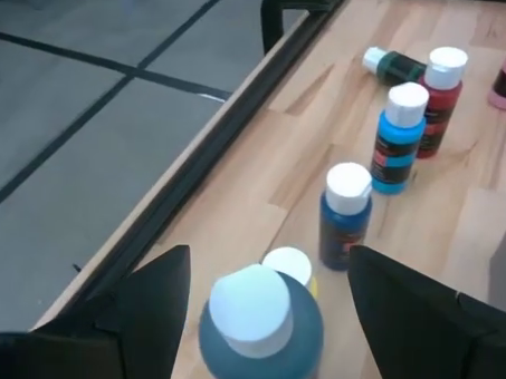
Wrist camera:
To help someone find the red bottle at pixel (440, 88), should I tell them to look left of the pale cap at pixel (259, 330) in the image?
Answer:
no
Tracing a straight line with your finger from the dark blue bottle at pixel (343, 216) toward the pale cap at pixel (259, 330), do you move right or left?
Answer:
left
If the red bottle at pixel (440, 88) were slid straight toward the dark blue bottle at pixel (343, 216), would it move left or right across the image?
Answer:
left
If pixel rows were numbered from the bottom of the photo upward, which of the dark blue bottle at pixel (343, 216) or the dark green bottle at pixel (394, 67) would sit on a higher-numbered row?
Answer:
the dark green bottle
